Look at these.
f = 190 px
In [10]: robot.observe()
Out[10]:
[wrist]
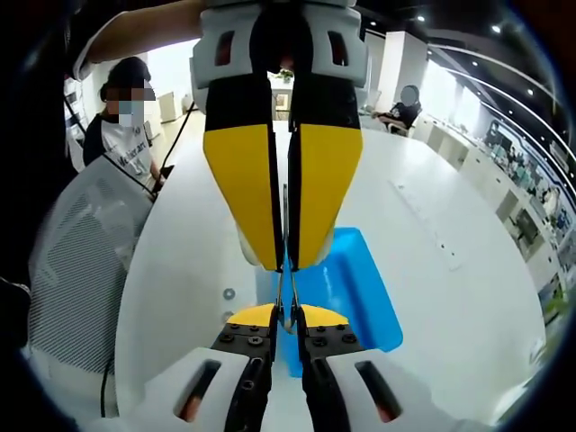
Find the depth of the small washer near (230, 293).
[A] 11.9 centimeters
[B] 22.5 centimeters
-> B
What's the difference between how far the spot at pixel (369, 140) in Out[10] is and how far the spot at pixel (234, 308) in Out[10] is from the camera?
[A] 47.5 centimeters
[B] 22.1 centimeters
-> A
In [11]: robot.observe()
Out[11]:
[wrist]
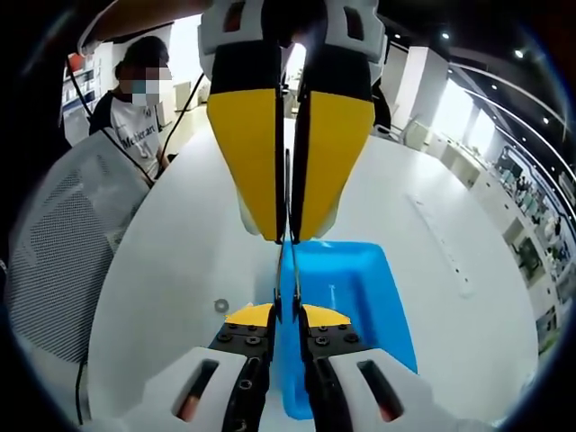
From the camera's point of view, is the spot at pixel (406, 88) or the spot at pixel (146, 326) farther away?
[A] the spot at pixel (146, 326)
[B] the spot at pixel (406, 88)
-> B
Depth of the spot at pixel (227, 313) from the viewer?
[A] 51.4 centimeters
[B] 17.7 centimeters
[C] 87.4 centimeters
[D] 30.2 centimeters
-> B
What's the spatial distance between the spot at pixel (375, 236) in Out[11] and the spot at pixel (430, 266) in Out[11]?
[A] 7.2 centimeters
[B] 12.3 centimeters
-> B
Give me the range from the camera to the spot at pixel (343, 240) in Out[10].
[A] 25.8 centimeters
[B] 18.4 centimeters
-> A
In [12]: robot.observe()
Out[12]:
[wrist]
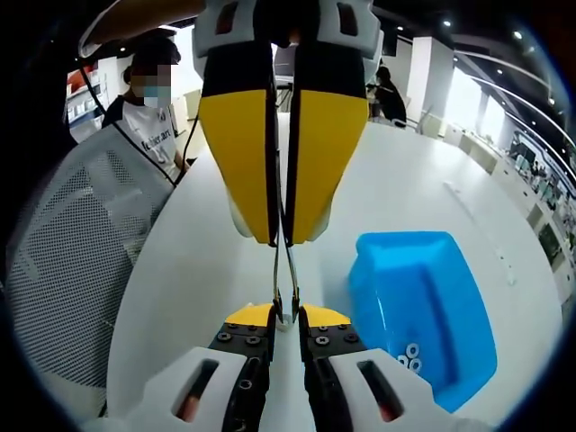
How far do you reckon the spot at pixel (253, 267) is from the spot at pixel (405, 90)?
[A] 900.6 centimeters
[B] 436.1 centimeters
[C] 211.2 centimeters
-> B
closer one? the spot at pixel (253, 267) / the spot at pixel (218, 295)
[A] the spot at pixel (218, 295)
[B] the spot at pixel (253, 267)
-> A
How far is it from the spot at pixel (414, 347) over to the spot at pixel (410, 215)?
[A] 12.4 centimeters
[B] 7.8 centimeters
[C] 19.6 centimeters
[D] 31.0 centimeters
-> C
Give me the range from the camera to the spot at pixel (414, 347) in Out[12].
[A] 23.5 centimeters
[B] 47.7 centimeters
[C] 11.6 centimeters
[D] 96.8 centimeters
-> C
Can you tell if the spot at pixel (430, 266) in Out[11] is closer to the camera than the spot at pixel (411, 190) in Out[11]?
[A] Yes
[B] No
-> A
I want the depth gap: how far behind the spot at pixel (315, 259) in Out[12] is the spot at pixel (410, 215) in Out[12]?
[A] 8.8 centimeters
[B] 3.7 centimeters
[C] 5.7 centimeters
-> C
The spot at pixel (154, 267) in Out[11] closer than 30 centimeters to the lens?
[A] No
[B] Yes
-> B
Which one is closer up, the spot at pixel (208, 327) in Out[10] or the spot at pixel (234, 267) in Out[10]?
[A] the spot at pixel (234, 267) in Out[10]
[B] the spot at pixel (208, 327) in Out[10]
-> B
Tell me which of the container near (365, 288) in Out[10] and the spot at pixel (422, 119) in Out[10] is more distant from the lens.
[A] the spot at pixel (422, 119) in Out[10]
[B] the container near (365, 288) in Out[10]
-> A
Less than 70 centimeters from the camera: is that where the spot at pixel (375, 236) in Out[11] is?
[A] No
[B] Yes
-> B
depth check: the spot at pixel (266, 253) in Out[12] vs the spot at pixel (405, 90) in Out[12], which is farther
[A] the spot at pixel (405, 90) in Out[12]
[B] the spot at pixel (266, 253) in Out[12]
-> A
